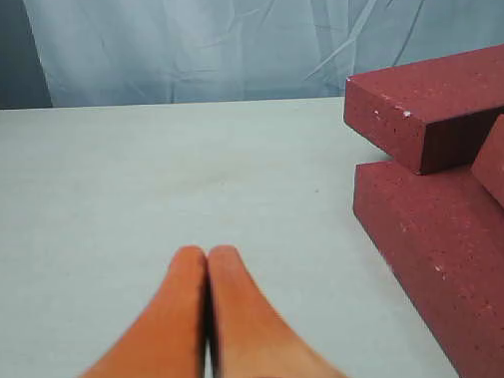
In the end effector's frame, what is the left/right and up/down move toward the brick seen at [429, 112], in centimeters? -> right: 18.1 cm; down: 3.6 cm
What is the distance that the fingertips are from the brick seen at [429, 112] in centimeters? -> approx. 33.7 cm
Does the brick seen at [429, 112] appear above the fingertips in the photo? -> yes
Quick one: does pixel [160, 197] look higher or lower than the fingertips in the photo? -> higher
